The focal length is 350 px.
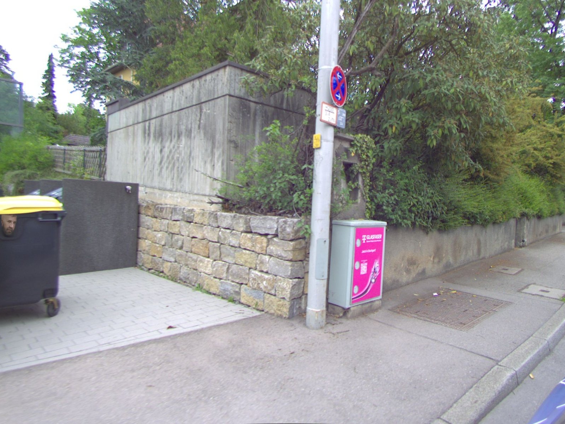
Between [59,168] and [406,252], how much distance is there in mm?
12985

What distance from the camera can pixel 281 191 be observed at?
4798 millimetres

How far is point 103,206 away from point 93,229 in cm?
44

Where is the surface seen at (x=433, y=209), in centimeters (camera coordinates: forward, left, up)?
(580, -251, 4)

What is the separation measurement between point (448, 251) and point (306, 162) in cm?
418

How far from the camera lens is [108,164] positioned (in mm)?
9606

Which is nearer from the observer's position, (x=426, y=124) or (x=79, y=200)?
(x=426, y=124)

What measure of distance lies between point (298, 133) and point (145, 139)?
15.7ft

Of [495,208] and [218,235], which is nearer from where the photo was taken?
[218,235]

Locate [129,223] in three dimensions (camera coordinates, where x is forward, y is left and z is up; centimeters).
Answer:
(698, 302, -22)

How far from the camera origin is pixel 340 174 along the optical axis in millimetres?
4675

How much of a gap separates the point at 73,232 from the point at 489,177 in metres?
8.72

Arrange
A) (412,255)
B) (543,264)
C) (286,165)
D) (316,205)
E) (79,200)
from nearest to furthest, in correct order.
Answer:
(316,205) < (286,165) < (412,255) < (79,200) < (543,264)

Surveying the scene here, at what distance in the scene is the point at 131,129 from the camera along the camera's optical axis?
852 cm

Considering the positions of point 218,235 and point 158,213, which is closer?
point 218,235

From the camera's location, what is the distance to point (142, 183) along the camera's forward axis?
314 inches

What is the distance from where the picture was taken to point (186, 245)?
19.2 feet

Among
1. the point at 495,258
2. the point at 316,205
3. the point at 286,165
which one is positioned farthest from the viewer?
the point at 495,258

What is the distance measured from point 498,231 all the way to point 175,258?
7.74 metres

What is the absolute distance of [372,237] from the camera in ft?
14.1

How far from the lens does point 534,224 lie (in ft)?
36.5

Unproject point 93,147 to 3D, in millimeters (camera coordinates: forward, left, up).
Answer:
(10319, 5507, 1818)

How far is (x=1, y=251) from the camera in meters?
3.75
